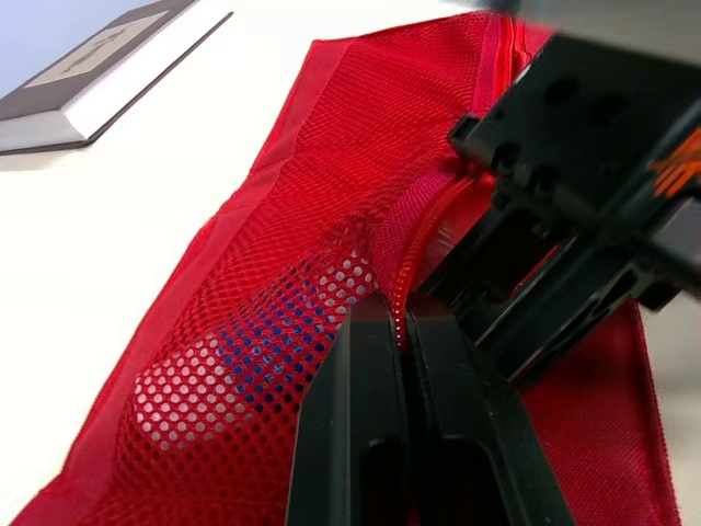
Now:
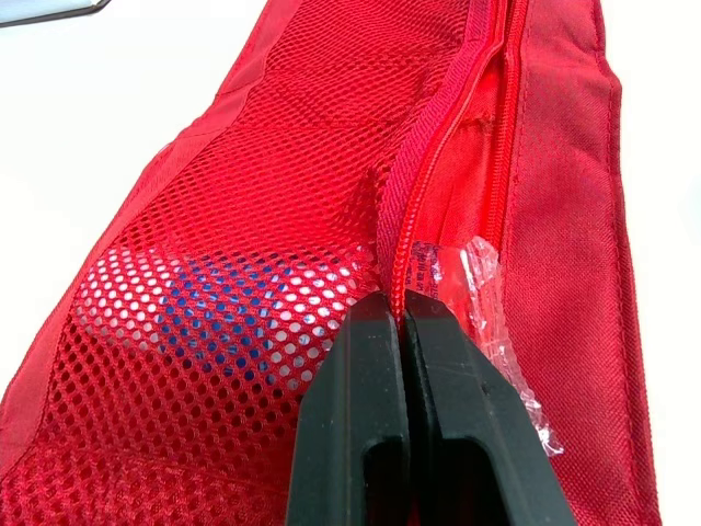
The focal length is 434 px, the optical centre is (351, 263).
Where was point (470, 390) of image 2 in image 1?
on the gripper
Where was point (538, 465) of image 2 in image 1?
on the gripper
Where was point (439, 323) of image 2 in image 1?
on the gripper
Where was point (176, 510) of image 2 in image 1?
out of view
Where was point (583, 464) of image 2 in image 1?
on the gripper
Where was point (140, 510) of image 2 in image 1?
out of view
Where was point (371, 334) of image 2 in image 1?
on the gripper
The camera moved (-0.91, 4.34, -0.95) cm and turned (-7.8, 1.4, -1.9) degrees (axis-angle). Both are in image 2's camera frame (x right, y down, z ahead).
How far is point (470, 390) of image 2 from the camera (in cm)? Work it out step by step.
In image 1: it moves with the camera, so can't triangulate
Depth ≈ 6.2 cm
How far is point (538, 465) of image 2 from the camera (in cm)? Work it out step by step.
In image 1: it moves with the camera, so can't triangulate
Depth ≈ 5.4 cm
